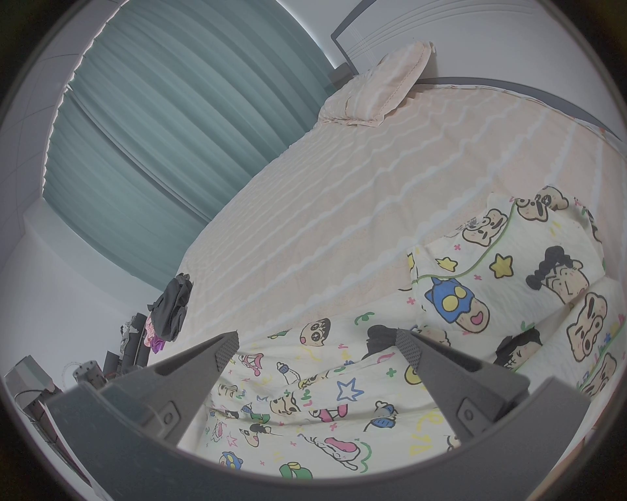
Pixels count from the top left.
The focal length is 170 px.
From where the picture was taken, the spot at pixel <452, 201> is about seventeen centimetres away.
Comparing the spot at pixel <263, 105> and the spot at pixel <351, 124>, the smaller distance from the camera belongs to the spot at pixel <351, 124>.
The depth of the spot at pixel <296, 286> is twenty-six centimetres.
